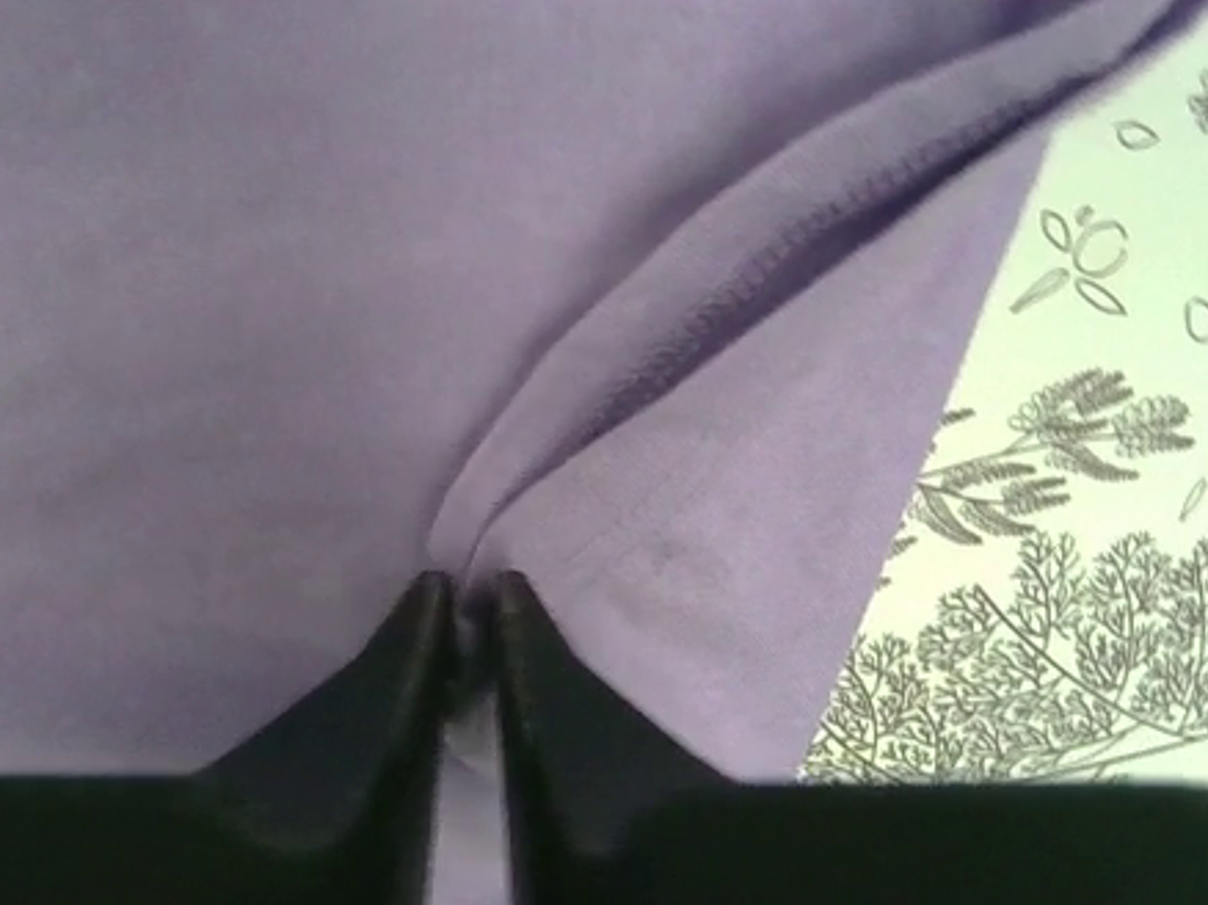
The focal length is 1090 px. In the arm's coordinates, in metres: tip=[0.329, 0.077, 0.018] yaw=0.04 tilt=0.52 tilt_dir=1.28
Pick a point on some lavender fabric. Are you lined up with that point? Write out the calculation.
Lavender fabric: at (175, 213)
Going straight down, the gripper lands at: (468, 598)
Gap right in the picture ≈ -0.034 m
Gap up in the picture ≈ 0.052 m
Picture right, in the arm's axes = (cos(yaw), sin(yaw)) = (cos(0.04), sin(0.04)) = (0.999, 0.040)
Picture up, in the arm's axes = (-sin(yaw), cos(yaw)) = (-0.040, 0.999)
Move = gap right × picture right + gap up × picture up = -0.034 × (0.999, 0.040) + 0.052 × (-0.040, 0.999) = (-0.036, 0.051) m
New position = tip + move = (0.329, 0.077) + (-0.036, 0.051) = (0.293, 0.128) m
Distance to move = √((-0.036)² + 0.051²) = 0.062 m
Lined up (within 0.02 m)? 0.062 ≥ 0.02, so no
